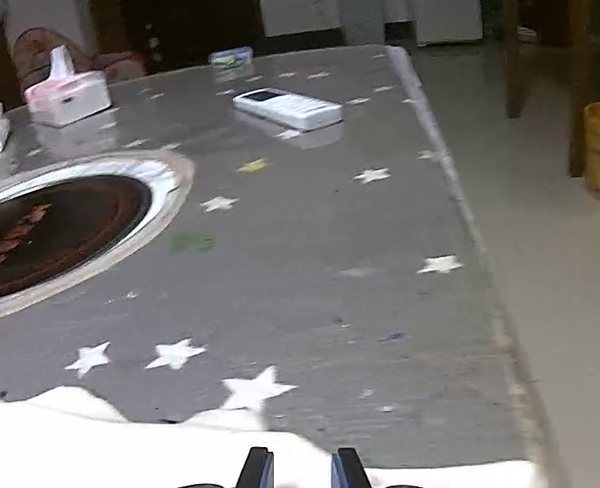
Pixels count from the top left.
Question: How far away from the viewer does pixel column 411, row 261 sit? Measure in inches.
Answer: 12.7 in from the camera.

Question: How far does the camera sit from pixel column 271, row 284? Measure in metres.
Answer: It's roughly 0.323 m from the lens.

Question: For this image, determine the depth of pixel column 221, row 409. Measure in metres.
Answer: I'd estimate 0.241 m.

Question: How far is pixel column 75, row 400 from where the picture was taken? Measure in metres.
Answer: Approximately 0.238 m.

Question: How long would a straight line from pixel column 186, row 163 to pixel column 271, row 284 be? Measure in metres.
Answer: Around 0.241 m.

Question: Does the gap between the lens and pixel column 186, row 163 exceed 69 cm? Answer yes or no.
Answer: no

